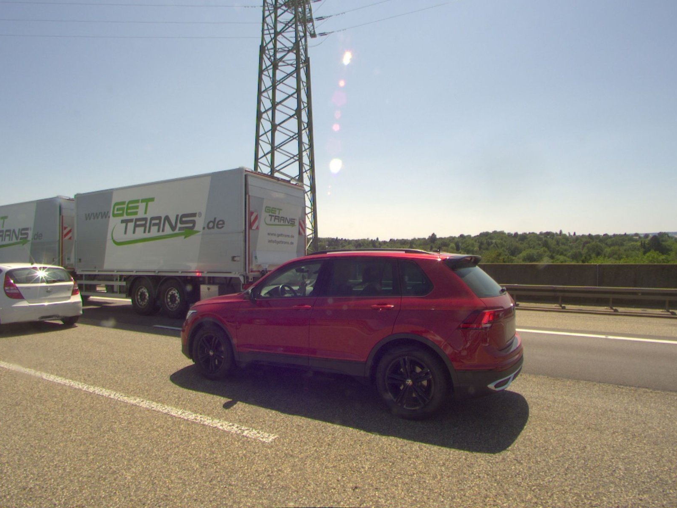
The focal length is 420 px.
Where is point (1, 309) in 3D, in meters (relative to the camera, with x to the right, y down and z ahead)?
(-7.09, 1.13, 8.36)

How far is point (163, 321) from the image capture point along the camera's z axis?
10486mm

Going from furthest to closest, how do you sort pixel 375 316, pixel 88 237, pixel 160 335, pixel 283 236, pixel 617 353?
pixel 88 237 > pixel 283 236 > pixel 160 335 > pixel 617 353 > pixel 375 316

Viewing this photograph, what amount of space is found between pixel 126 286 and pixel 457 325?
43.6ft

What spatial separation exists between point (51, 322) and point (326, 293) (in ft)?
29.5

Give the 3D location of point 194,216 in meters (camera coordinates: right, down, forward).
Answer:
(-3.73, -0.93, 10.57)

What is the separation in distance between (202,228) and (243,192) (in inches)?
61.3

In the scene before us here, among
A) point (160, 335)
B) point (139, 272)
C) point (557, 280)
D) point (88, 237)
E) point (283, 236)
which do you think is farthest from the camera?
point (557, 280)

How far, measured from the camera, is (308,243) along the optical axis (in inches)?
466

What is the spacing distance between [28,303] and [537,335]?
36.0 feet

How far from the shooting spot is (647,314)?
12135 millimetres

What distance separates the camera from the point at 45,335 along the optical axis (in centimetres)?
824

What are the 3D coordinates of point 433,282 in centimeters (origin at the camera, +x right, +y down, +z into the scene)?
(92, 27, 414)

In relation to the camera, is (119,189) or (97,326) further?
(119,189)

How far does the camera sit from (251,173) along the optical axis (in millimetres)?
9990

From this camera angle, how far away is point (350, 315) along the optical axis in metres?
4.35

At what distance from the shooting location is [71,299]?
9428mm

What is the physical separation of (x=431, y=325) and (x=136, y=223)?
34.2ft

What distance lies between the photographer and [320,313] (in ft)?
14.8

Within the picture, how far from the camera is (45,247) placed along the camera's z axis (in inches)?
554

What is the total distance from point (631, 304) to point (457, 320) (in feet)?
41.3

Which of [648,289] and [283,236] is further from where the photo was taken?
[648,289]

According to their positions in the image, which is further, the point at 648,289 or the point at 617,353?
the point at 648,289
